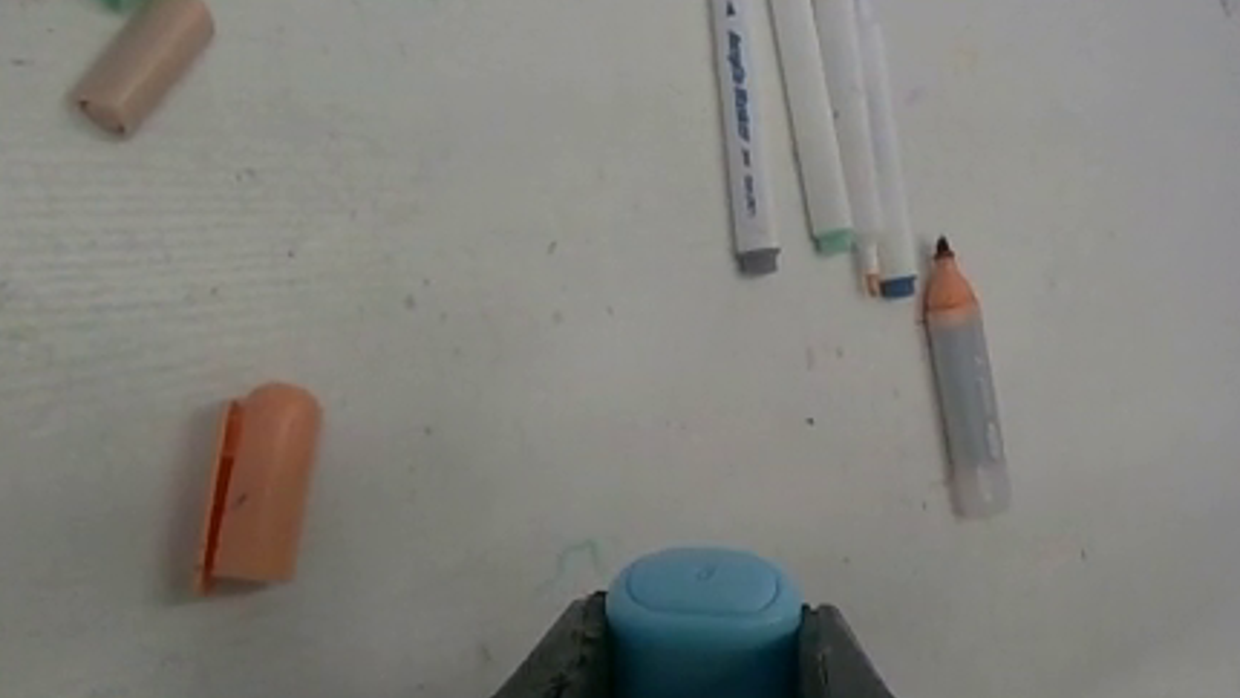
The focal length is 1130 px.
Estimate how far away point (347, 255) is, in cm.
25.6
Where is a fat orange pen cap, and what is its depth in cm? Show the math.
Location: (255, 497)
Edges: (244, 579), (278, 383)
Size in pixels = sqrt((278 - 244)^2 + (579 - 383)^2) = 199 px
Real size ≈ 3.9 cm
Distance = focal length * real size / size in pixels = 1130 * 3.9 / 199 = 22.1 cm
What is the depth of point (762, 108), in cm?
34.8
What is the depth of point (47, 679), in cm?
21.0
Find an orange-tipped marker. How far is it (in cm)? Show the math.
Location: (953, 315)
Edges: (941, 238), (985, 514)
Size in pixels = sqrt((985 - 941)^2 + (514 - 238)^2) = 279 px
Real size ≈ 10.4 cm
Distance = focal length * real size / size in pixels = 1130 * 10.4 / 279 = 42.1 cm
